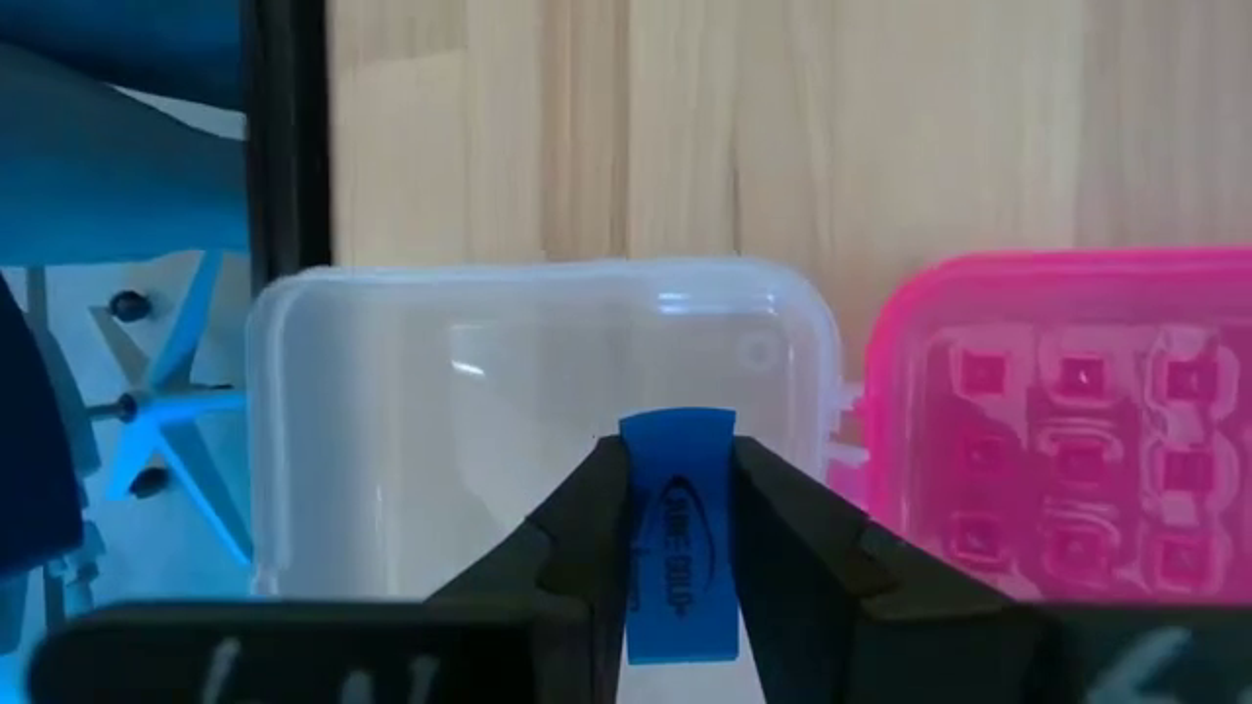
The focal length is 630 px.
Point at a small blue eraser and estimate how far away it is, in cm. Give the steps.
Position in the image: (677, 532)
Opposite edges: (677, 409), (682, 661)
Size in pixels = √((682 - 677)² + (661 - 409)²) = 252 px
Actual size ≈ 3.9 cm
Depth = focal length · actual size / size in pixels = 630 · 3.9 / 252 = 9.8 cm
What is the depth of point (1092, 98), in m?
0.12
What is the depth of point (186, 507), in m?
1.39
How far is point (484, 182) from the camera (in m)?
0.17
